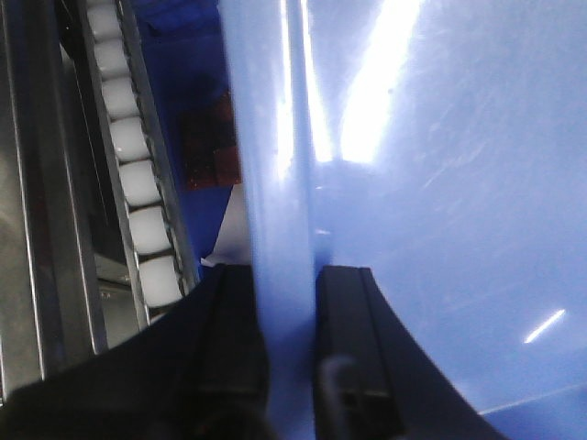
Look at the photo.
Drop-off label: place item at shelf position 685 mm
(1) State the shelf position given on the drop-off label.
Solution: The shelf position on the label is 685 mm.
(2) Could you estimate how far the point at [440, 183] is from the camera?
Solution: about 14.8 cm
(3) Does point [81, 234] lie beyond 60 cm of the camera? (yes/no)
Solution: no
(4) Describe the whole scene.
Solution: A shiny, pale blue translucent sheet or panel fills much of the view, with bright glare reflecting off it. To its left are a deep blue surface, some dark reddish items and a metal rail holding a row of white rollers. Dark, blurry gripper parts reach in from the bottom edge.
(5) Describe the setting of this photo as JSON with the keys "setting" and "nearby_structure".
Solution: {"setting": "what looks like an industrial or storage area", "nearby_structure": "a metal rail with a row of white rollers"}
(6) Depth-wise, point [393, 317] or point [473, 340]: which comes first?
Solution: point [393, 317]
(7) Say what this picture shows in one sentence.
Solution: A close-up shows a dark gripper at the edge of a glossy, pale blue sheet or panel, beside a metal track of white rollers.
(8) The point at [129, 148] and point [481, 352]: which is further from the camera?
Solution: the point at [129, 148]
